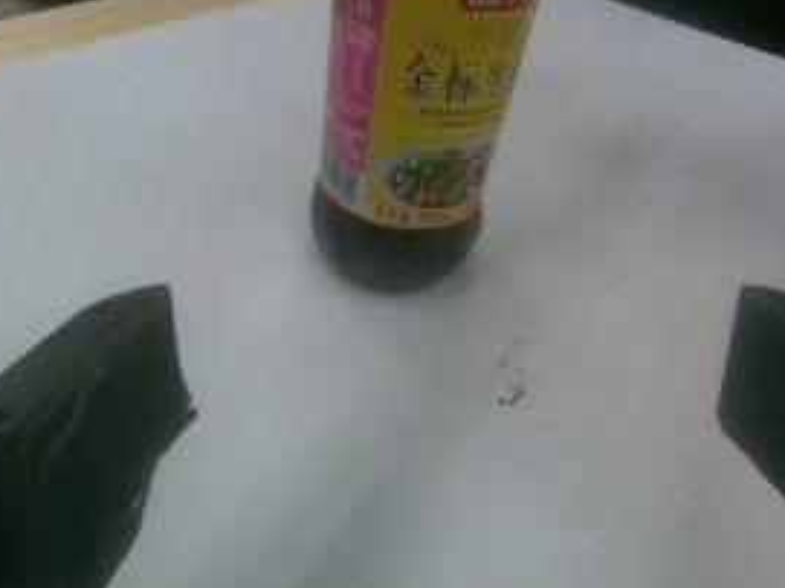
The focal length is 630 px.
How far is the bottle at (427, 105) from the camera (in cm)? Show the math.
Real size ≈ 5.6 cm
Edges: (327, 96), (505, 113)
Size in pixels = √((505 - 327)² + (113 - 96)²) = 179 px
Depth = focal length × real size / size in pixels = 630 × 5.6 / 179 = 19.7 cm
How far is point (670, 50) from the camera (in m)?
0.462
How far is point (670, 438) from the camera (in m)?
0.205
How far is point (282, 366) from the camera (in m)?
0.205
